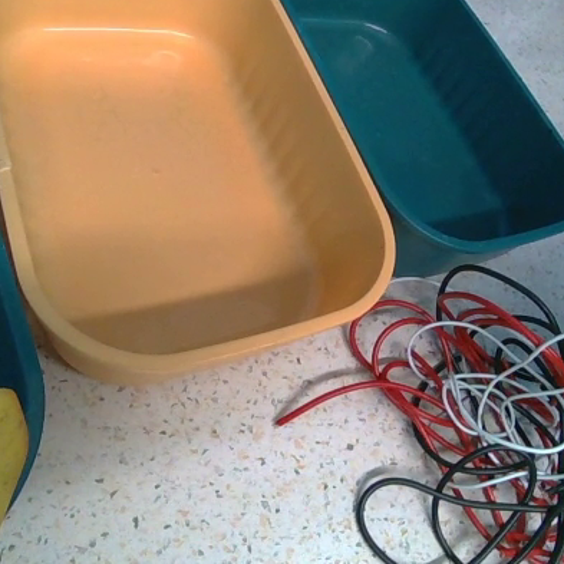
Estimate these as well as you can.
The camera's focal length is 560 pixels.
Say the orange tray @ (x=195, y=213) is blown leftward. Does it drift toward the middle or the edge of the image?
The edge
To keep the part of the teal bin @ (x=475, y=175) in view, which half of the photo should you cover, the right or left?
Left
